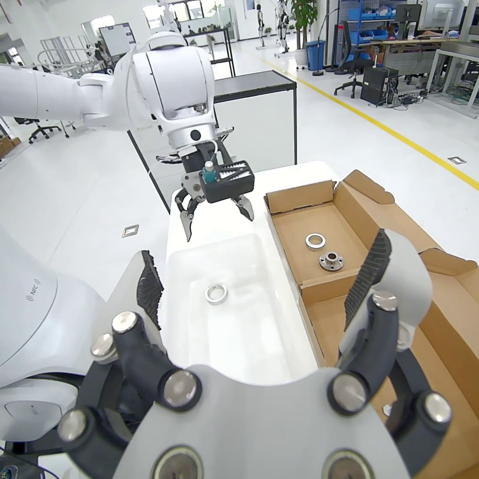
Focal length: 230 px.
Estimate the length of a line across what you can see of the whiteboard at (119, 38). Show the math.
Physical size ≈ 54.3 cm
Edges: (105, 43), (132, 34)
Size in pixels = sqrt((132 - 105)^2 + (43 - 34)^2) = 28 px
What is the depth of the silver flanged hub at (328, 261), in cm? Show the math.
Physical size ≈ 5.6 cm
Edges: (319, 261), (343, 261)
Size in pixels = 343 - 319 = 24 px
Depth = focal length * physical size / size in pixels = 230 * 5.6 / 24 = 53.7 cm
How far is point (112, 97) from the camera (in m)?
0.34
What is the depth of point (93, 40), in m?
4.42
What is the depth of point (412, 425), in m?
0.06
